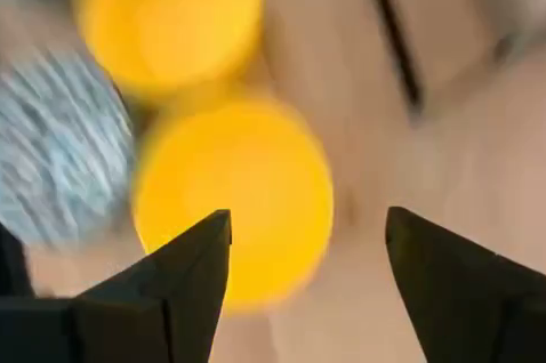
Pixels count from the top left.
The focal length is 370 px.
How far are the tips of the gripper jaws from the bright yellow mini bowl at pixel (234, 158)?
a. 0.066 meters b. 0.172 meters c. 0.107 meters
c
